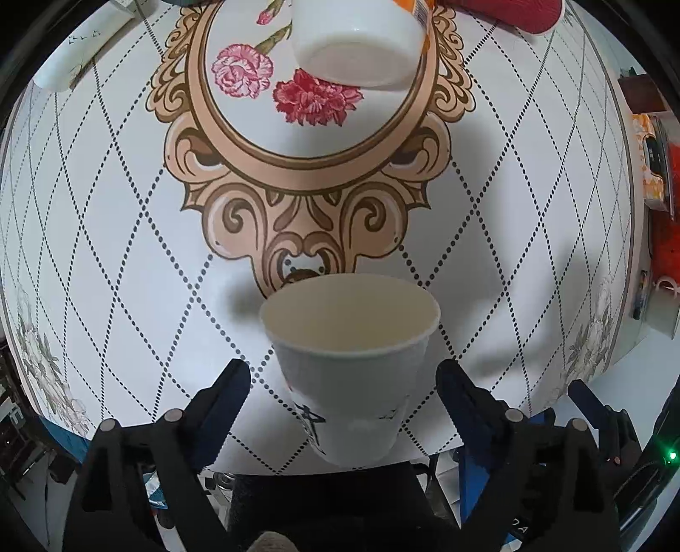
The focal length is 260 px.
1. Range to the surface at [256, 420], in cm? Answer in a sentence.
In this image, the depth of the surface at [256, 420] is roughly 19.0 centimeters.
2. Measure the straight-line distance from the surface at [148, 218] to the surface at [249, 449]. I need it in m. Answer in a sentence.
The real-world distance between the surface at [148, 218] and the surface at [249, 449] is approximately 0.214 meters.
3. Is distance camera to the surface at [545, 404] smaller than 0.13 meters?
Nope
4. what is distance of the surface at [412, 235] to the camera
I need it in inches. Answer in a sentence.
Along the camera's viewing axis, the surface at [412, 235] is 6.6 inches out.
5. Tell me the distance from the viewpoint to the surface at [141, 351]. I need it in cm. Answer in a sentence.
The distance from the camera to the surface at [141, 351] is 16.4 centimeters.
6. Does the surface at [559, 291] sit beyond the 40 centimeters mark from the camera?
Nope
